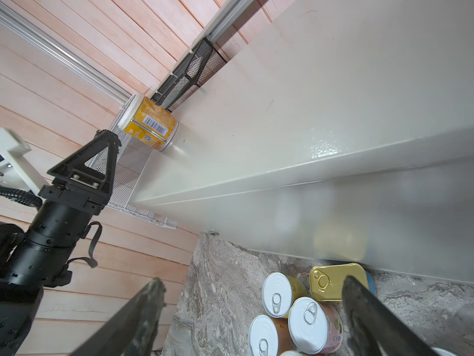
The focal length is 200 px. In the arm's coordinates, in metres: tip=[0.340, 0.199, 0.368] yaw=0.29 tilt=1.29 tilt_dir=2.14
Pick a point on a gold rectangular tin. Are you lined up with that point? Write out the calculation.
Gold rectangular tin: pixel (334, 282)
Going straight down, the gripper lands at: (253, 289)
Error right in the picture ≈ -0.082 m, after correcting for the viewing angle (in raw pixels, the point is right of the landing spot)
Error up in the picture ≈ 0.068 m
Picture right, in the arm's axes = (cos(yaw), sin(yaw)) = (cos(0.29), sin(0.29)) = (0.958, 0.286)
Picture up, in the arm's axes = (-sin(yaw), cos(yaw)) = (-0.286, 0.958)
Move = error right × picture right + error up × picture up = -0.082 × (0.958, 0.286) + 0.068 × (-0.286, 0.958) = (-0.098, 0.042) m
New position = tip + move = (0.340, 0.199) + (-0.098, 0.042) = (0.242, 0.241) m
Length of the move = √((-0.098)² + 0.042²) = 0.107 m
Lined up (within 0.02 m)? 0.107 ≥ 0.02, so no
